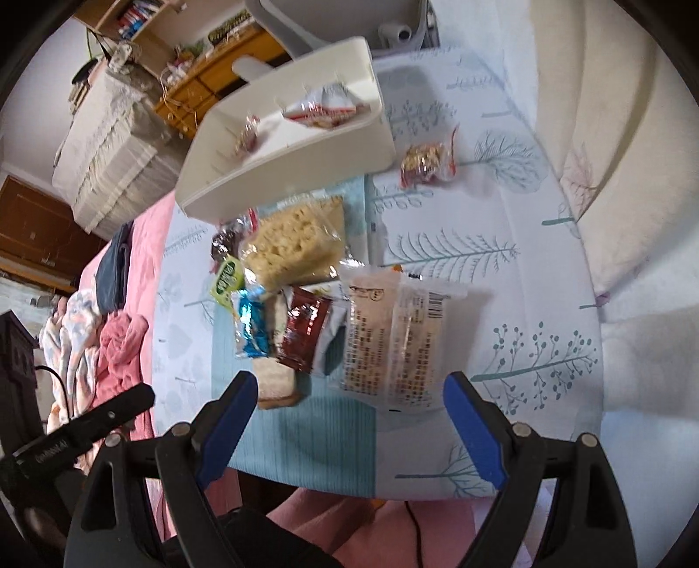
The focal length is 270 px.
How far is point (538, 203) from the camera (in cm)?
21.5
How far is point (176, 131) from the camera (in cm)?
106.3
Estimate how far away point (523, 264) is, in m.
0.213
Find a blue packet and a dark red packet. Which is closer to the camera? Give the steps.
Blue packet: pixel (248, 310), depth ≈ 27.0 cm
Dark red packet: pixel (304, 322), depth ≈ 24.4 cm
Depths: 24.4 < 27.0
Closer to the camera: dark red packet
